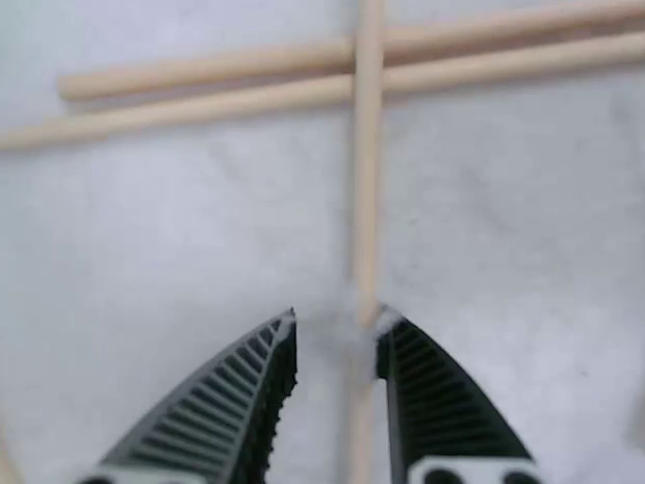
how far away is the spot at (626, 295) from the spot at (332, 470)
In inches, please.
4

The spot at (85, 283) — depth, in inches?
5

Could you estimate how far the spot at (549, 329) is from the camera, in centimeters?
12

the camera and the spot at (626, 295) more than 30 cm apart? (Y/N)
N

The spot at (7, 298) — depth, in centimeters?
13

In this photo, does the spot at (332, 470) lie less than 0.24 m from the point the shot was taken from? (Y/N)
Y

